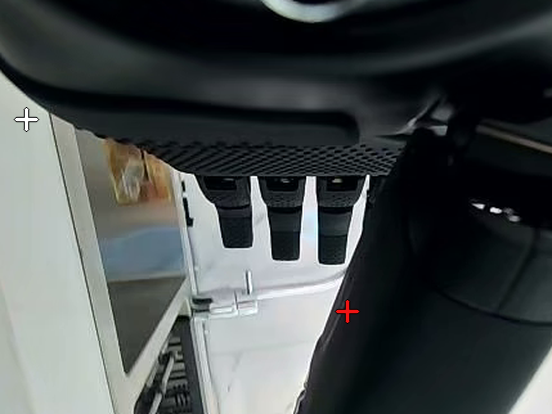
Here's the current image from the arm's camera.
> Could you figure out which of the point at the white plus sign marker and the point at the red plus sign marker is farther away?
the point at the white plus sign marker
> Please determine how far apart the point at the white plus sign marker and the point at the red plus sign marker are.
18.0 cm
